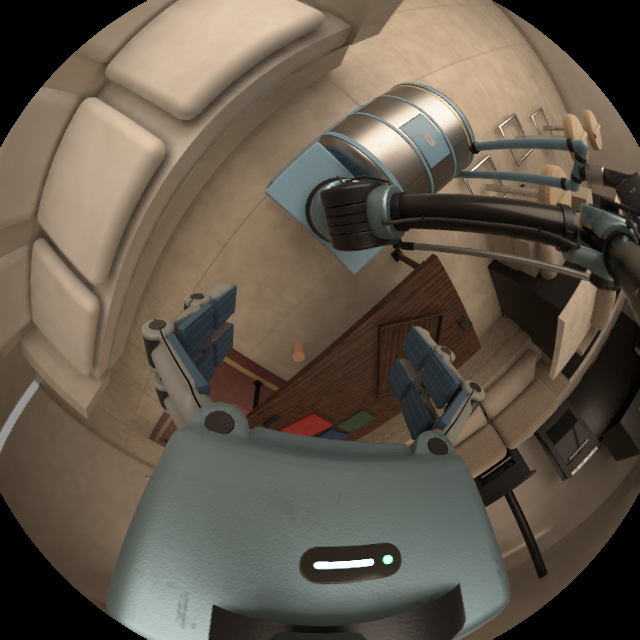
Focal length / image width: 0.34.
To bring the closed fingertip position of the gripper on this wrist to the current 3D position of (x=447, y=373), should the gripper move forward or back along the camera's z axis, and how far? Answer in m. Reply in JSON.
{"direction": "back", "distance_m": 0.052}

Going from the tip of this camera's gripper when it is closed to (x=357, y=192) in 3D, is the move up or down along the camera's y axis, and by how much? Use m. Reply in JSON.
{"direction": "up", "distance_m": 0.241}

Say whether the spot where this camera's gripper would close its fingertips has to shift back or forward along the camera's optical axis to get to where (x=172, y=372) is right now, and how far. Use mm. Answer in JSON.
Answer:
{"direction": "back", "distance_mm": 89}

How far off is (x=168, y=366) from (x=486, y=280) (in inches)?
83.49

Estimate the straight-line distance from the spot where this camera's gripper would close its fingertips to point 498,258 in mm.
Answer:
385

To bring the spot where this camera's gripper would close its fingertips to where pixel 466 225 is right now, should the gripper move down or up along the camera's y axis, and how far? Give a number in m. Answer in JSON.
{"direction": "up", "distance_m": 0.159}

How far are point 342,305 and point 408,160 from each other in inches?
41.81

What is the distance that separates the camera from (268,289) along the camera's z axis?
134.1 centimetres

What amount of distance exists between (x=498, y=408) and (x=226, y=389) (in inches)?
106.35

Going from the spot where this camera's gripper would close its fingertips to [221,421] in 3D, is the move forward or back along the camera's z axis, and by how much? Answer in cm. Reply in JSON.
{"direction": "back", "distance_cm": 10.2}

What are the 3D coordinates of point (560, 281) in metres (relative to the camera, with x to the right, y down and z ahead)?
(1.646, -0.263, 0.823)

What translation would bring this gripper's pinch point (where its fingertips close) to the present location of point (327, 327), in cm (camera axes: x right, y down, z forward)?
(5.3, 4.1, 138.9)

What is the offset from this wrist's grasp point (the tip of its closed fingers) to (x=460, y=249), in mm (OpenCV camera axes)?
(273, -148, 201)

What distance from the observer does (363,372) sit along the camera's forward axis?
1.223 meters

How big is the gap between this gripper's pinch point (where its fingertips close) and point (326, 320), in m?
1.360

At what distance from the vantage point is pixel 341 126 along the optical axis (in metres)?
0.490

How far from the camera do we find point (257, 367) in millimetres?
1629

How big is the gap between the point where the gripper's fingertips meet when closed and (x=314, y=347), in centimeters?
147.7

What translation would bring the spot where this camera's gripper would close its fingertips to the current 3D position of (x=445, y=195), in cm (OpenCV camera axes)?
(20.4, -21.3, 12.6)

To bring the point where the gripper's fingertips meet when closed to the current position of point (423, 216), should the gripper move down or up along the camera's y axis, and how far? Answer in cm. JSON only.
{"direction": "up", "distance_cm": 18.0}
